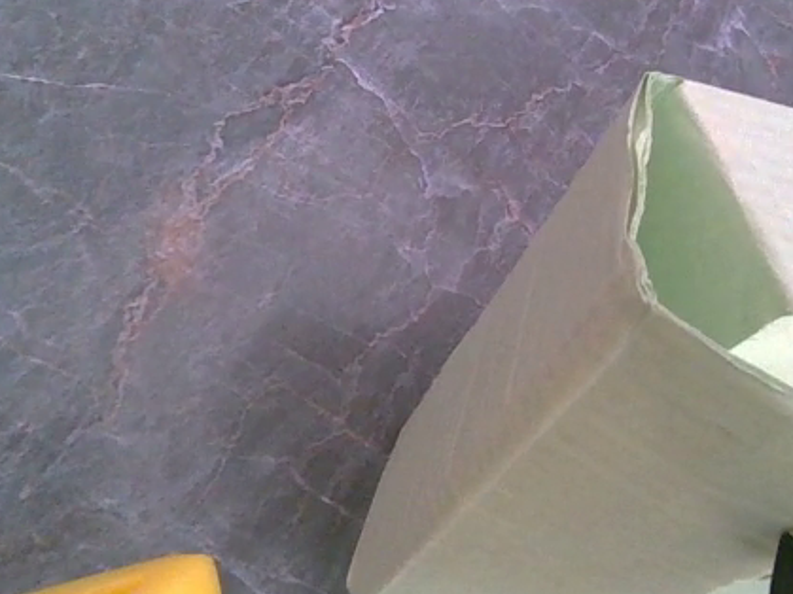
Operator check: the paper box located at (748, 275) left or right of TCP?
right
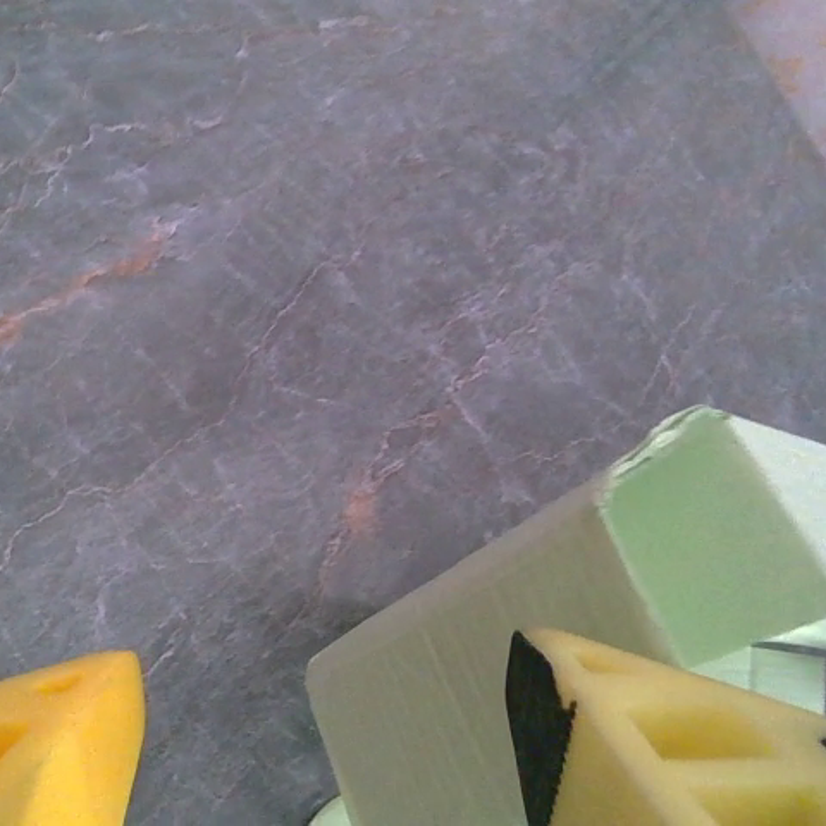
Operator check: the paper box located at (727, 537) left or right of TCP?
right
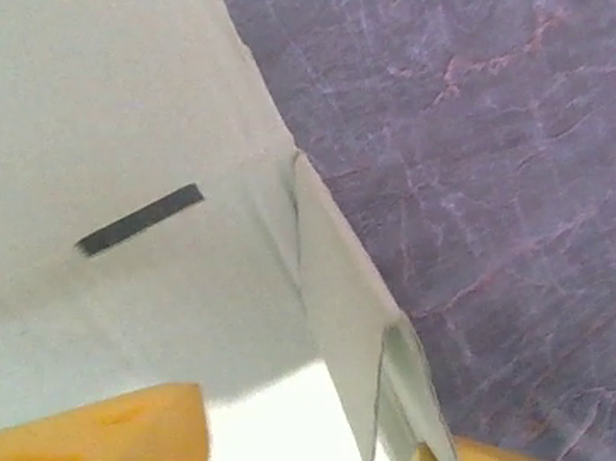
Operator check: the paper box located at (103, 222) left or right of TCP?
left
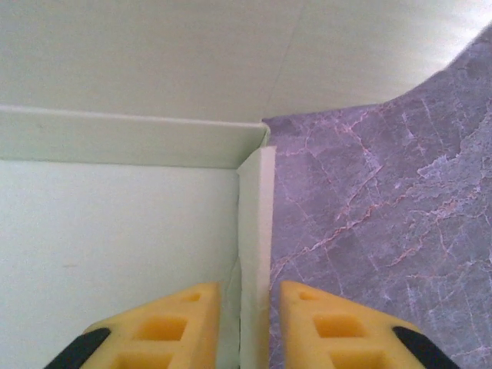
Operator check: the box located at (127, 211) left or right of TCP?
left
